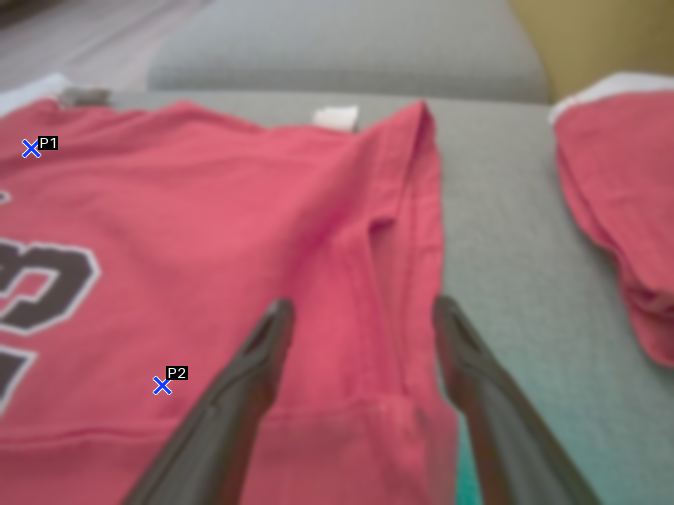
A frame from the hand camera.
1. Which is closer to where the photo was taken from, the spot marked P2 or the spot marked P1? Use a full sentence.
Of the spot marked P2 and the spot marked P1, nearest the camera position is the spot marked P2.
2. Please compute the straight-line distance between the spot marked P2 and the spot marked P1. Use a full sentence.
The segment joining the spot marked P2 and the spot marked P1 has a length of 7.1 inches.
